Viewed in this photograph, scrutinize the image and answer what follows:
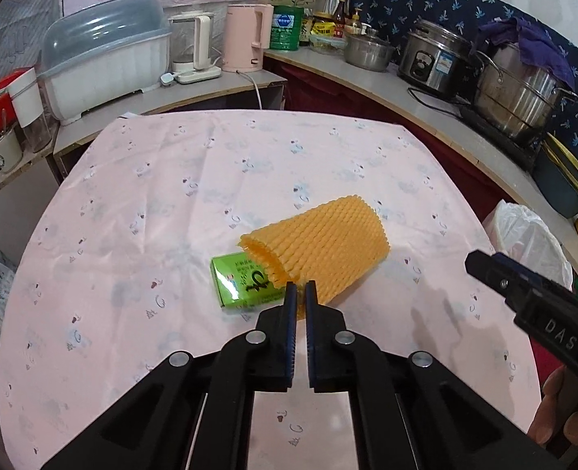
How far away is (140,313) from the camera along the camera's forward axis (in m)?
0.192

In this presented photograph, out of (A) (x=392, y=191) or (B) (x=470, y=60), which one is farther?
(B) (x=470, y=60)

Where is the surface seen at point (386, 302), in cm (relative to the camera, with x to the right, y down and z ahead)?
(9.4, 6.6, 22.5)

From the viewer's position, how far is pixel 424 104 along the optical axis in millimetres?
550

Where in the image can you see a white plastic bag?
(523, 240)

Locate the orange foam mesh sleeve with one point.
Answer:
(324, 244)

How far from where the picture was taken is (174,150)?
34.3 centimetres

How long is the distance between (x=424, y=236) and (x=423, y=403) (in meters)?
0.278

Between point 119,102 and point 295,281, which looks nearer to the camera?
point 295,281

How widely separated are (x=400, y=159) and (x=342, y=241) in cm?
30.3

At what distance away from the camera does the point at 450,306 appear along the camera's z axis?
22.3 cm

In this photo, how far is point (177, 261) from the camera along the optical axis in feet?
0.755

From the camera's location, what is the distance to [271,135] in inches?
15.25

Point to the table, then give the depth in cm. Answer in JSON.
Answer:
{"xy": [138, 212], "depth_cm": 26.2}

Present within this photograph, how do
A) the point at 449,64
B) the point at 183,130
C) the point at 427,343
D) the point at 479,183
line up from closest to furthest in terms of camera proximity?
the point at 427,343 < the point at 183,130 < the point at 479,183 < the point at 449,64

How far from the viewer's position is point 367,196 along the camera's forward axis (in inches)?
12.60

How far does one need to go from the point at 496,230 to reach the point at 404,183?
6.80 inches

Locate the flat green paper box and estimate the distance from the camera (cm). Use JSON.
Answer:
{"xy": [239, 284], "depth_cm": 19.5}

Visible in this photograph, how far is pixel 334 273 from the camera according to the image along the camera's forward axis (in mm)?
149

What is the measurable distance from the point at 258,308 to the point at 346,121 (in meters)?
0.402

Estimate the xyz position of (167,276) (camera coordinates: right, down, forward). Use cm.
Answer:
(-11.7, 4.1, 21.9)
